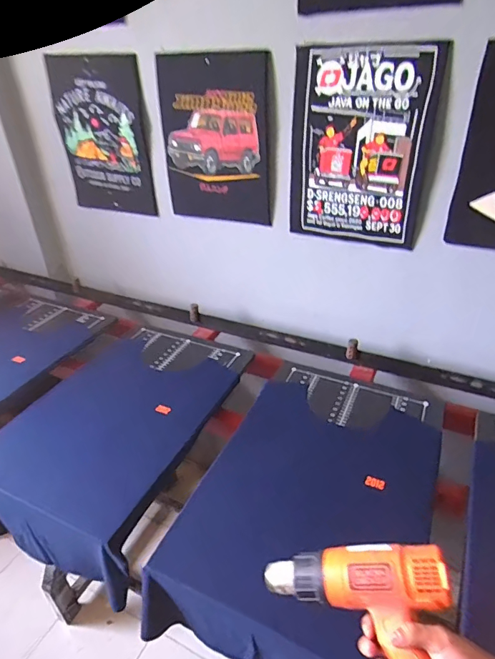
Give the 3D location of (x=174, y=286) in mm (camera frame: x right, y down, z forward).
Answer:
(-265, -158, 1550)

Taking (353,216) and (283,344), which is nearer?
(353,216)

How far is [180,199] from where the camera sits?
4.131ft

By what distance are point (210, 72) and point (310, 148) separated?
0.313 metres

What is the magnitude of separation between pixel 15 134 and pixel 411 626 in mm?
1674

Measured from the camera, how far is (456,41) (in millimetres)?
781

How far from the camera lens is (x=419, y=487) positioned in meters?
0.794

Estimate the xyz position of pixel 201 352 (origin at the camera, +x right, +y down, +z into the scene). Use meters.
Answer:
(-0.129, 0.065, 1.189)

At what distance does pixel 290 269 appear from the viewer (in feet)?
4.203

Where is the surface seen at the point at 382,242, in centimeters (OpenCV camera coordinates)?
(33.6, -21.6, 105.6)

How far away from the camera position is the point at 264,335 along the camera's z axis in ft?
4.112

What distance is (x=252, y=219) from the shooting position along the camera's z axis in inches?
47.06

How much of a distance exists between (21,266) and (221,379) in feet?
3.869

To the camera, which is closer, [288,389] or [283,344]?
[288,389]

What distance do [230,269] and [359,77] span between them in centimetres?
64.6

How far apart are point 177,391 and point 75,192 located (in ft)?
2.764

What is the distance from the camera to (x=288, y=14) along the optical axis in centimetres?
89.5

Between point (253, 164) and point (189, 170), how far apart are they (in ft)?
0.654

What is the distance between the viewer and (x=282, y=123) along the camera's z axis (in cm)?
100.9

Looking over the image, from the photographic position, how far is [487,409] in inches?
39.89

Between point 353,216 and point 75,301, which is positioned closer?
point 353,216

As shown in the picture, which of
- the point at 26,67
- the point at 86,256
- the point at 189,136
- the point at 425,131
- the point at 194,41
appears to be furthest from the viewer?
the point at 86,256

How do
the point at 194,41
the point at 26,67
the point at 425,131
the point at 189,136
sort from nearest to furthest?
1. the point at 425,131
2. the point at 194,41
3. the point at 189,136
4. the point at 26,67
